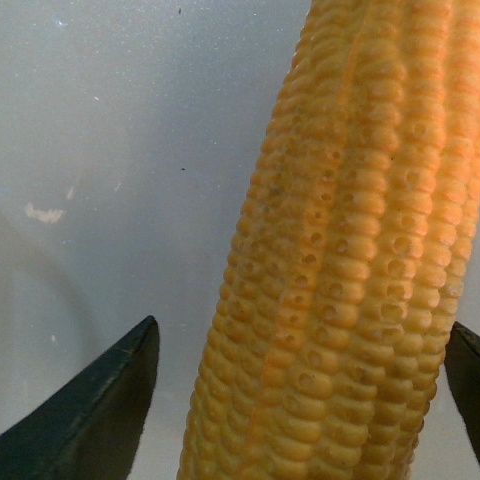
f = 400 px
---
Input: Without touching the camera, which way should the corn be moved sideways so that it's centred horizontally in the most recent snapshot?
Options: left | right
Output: left
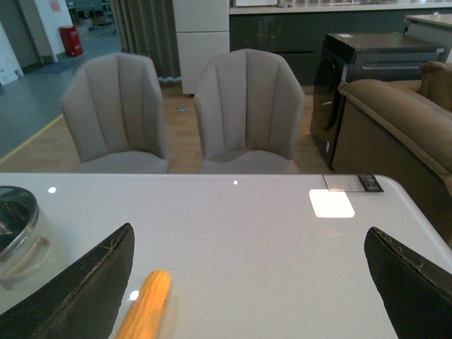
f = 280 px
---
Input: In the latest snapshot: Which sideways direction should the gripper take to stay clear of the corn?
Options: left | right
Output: right
